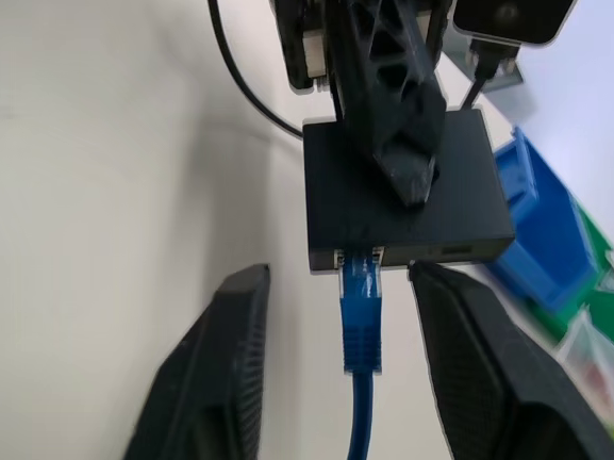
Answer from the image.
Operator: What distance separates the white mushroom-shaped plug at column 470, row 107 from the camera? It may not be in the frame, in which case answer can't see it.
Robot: can't see it
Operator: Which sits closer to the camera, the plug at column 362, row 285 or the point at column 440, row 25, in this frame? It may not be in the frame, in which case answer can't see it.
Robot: The plug at column 362, row 285.
